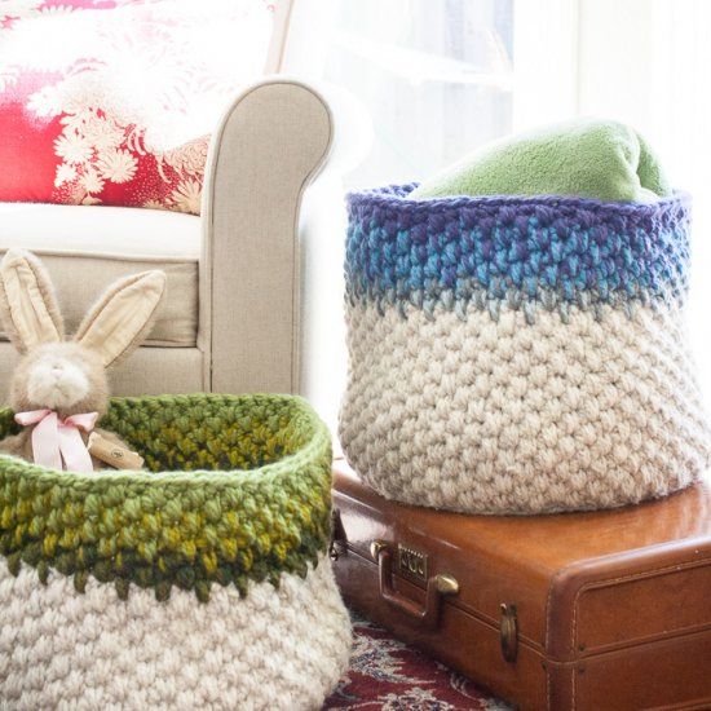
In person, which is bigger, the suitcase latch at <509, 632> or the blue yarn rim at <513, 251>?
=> blue yarn rim
